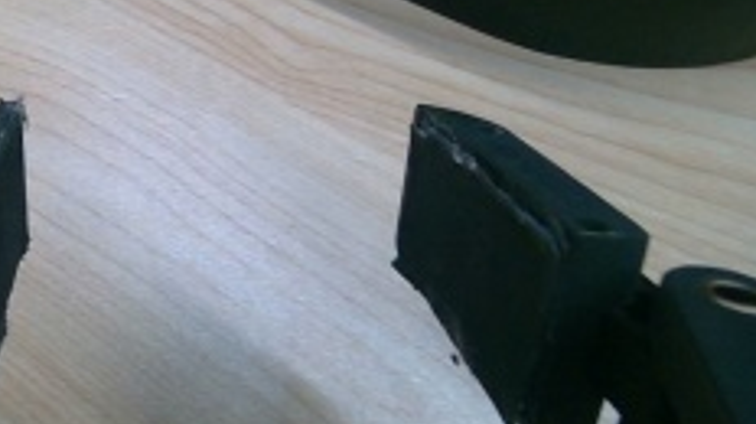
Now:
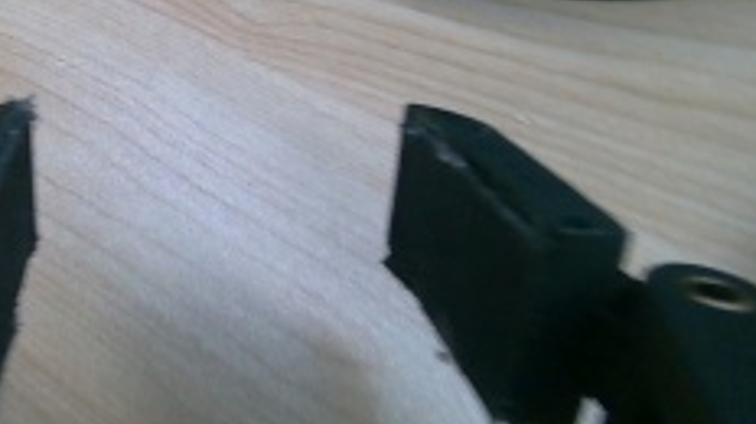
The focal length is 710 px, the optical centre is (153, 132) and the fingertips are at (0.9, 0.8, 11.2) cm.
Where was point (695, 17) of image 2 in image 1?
[715, 89]
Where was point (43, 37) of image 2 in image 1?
[89, 69]
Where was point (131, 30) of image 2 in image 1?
[174, 68]
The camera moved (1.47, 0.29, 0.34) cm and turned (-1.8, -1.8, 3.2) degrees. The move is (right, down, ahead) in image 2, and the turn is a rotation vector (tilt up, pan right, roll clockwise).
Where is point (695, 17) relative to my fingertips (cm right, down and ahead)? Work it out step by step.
In image 1: (715, 89)
Lens distortion: small
Without the rotation = (715, 89) rotated by (1.8, 1.8, -3.2) degrees = (750, 32)
Shift in x = 750 - 695 = 55 px
Pixels from centre = 750 - 153 = 597 px
Depth = (focal length · move right - pixels from centre · move ahead) / shift = (710 · 1.47 - 597 · 0.34) / 55 = (1043.7 - 202.98) / 55 = 840.72 / 55 = 15.3 cm
Right of the camera ≈ 11.9 cm
Down from the camera ≈ -2.5 cm
Offset = (right, down, depth) - fingertips = (11.9, -2.5, 15.3) - (0.9, 0.8, 11.2) = (11.0, -3.3, 4.1) cm
Between the fingers? no
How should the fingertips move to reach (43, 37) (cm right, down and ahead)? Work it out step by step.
In image 1: (89, 69)
Lens distortion: small
Without the rotation = (89, 69) rotated by (1.8, 1.8, -3.2) degrees = (107, 50)
Shift in x = 107 - 43 = 64 px
Pixels from centre = 107 - 153 = -46 px
Depth = (focal length · move right - pixels from centre · move ahead) / shift = (710 · 1.47 - (-46) · 0.34) / 64 = (1043.7 - (-15.64)) / 64 = 1059.34 / 64 = 16.6 cm
Right of the camera = (x - centre x) · depth / focal length = (43 - 153) · 16.6 / 710 = -2.6 cm
Down from the camera = (y - centre y) · depth / focal length = (37 - 132) · 16.6 / 710 = -2.2 cm
Offset = (right, down, depth) - fingertips = (-2.6, -2.2, 16.6) - (0.9, 0.8, 11.2) = (-3.5, -3.0, 5.4) cm
Between the fingers? no
